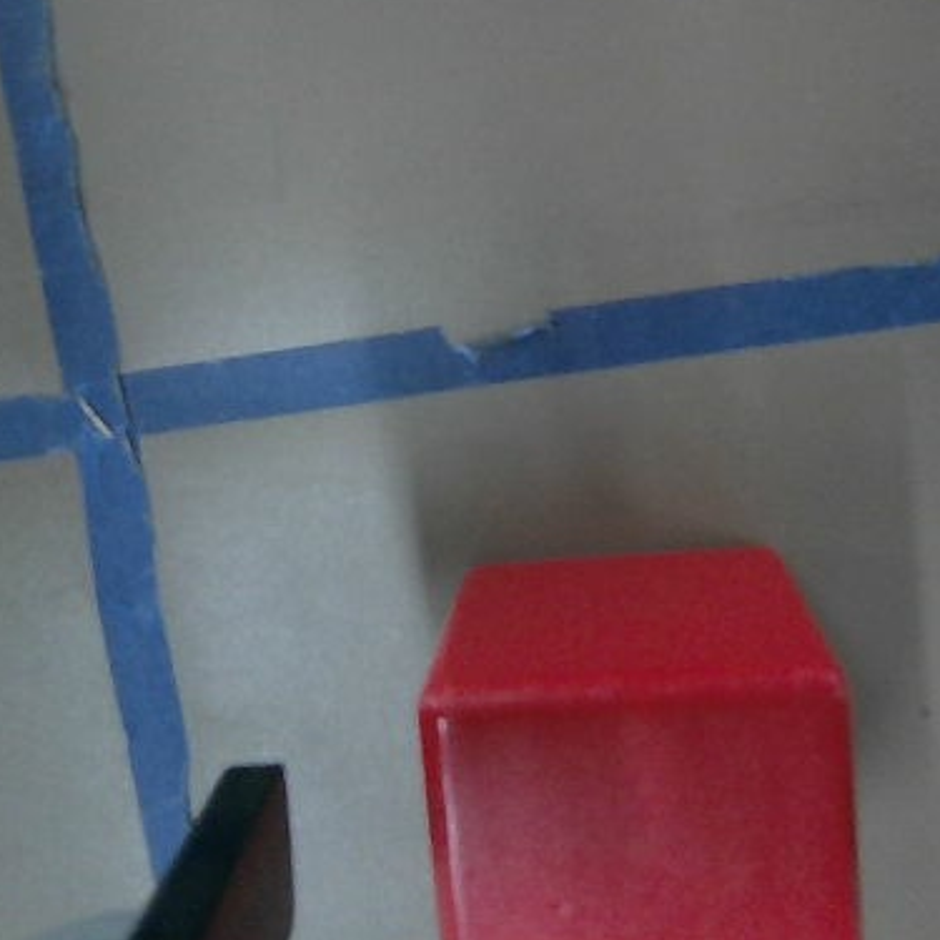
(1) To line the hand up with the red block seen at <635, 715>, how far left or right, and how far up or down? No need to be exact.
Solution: Left: 2mm; up: 22mm.
